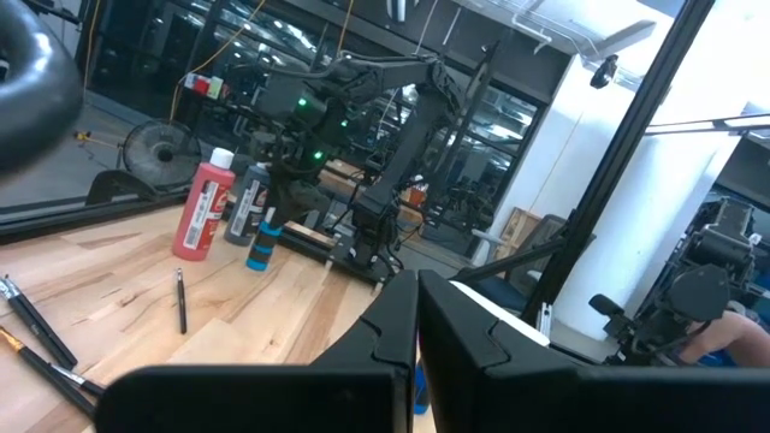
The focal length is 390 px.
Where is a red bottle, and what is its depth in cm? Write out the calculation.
Position in the image: (214, 178)
Opposite edges: (186, 259), (224, 149)
Size in the image = √((224 − 186)² + (259 − 149)²) = 116 px
Physical size ≈ 16.7 cm
Distance = focal length × physical size ÷ size in the image = 390 × 16.7 ÷ 116 = 56.1 cm
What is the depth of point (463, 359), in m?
0.07
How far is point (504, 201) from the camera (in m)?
4.20
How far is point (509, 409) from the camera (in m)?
0.05
